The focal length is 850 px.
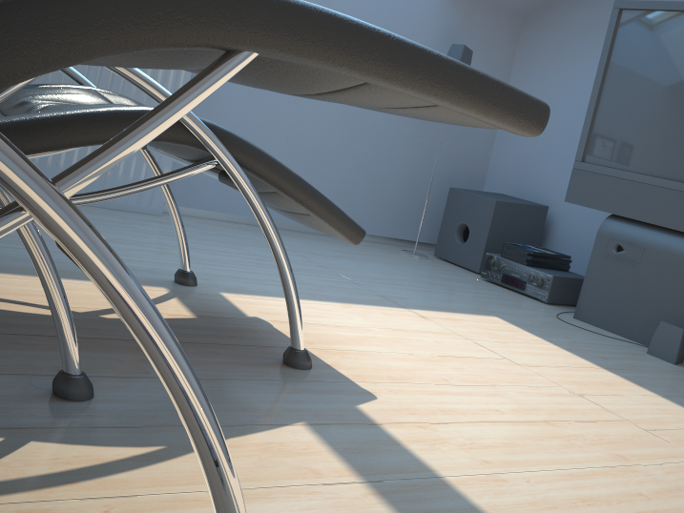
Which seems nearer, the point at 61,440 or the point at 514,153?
the point at 61,440

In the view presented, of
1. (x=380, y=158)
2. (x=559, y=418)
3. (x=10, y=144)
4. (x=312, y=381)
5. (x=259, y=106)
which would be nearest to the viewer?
(x=10, y=144)

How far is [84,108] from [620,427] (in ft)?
5.00

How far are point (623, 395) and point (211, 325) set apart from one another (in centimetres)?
125

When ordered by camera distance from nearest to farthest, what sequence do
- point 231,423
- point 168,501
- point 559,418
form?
point 168,501
point 231,423
point 559,418

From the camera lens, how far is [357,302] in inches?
120

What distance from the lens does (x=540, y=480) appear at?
1691mm

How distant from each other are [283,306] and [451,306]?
909 mm

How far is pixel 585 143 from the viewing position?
3.83 m

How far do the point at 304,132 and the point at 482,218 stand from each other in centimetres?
105

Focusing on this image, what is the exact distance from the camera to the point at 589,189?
3.80 metres

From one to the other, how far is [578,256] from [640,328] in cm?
106

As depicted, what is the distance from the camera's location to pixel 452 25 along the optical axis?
479cm

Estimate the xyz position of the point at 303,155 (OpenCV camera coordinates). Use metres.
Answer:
(-0.20, -0.54, 4.50)

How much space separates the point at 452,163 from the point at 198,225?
1.73 meters

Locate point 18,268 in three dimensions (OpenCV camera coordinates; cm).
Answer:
(-92, 3, 246)

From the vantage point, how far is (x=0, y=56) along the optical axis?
0.73 metres

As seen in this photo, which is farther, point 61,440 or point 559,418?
point 559,418

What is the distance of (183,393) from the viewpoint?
0.85 m

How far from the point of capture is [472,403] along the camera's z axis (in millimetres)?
2110

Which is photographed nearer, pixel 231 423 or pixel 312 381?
pixel 231 423

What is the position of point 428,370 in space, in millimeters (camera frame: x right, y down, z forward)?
(239, 313, 2334)

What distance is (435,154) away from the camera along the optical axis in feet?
16.2
